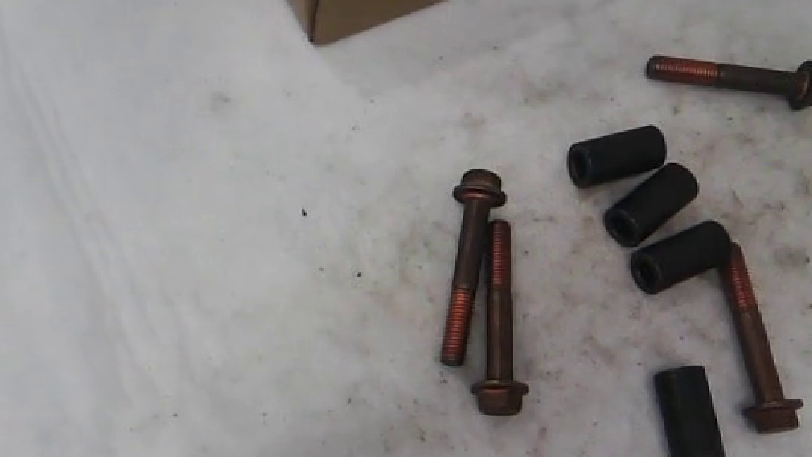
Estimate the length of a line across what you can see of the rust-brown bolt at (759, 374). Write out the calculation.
Actual size ≈ 6.0 cm
Edges: (721, 278), (782, 431)
Apparent size = √((782 − 721)² + (431 − 278)²) = 165 px
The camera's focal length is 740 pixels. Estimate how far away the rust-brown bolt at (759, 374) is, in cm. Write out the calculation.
Depth = focal length × actual size ÷ apparent size = 740 × 6.0 ÷ 165 = 26.9 cm
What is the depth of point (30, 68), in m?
0.281
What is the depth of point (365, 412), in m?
0.262
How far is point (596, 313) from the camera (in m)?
0.282
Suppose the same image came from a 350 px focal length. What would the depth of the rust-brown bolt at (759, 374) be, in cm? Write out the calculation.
Depth = focal length × actual size ÷ apparent size = 350 × 6.0 ÷ 165 = 12.7 cm
